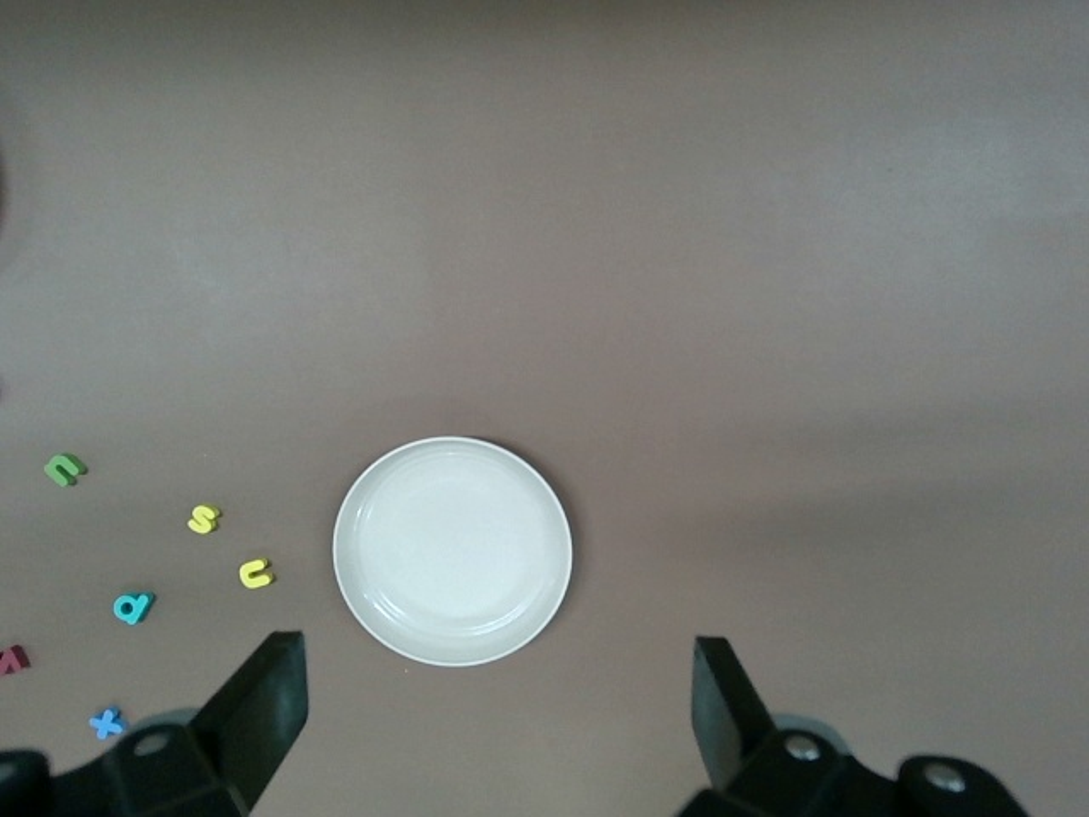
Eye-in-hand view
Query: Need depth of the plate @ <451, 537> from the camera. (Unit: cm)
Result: 56.0cm
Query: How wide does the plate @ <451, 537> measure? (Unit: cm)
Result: 19.7cm
